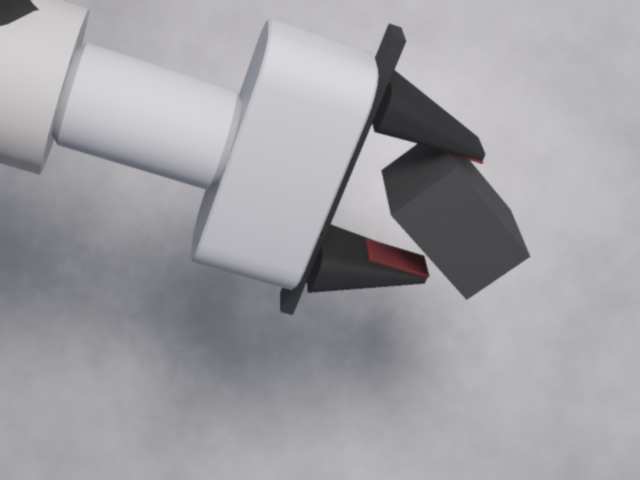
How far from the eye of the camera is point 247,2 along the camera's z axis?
0.730 metres

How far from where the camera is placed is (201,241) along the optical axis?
442mm

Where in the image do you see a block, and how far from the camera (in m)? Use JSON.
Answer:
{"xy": [454, 217], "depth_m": 0.444}

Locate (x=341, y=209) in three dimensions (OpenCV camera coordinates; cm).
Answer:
(1.4, -2.0, 72.2)

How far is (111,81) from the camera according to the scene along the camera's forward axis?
1.368 ft

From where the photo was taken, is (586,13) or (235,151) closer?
(235,151)

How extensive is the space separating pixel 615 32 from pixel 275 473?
0.361m

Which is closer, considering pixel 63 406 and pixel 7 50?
pixel 7 50

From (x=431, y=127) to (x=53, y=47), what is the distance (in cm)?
14.4

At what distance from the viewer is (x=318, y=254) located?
0.464 meters

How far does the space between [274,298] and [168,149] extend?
0.998ft

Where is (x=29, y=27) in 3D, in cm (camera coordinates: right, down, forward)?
(-10.4, -7.6, 40.1)

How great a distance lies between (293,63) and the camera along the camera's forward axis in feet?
1.352

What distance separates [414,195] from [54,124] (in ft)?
0.463

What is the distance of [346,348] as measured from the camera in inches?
28.20

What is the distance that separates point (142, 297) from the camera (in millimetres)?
718

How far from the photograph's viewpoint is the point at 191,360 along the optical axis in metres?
0.716
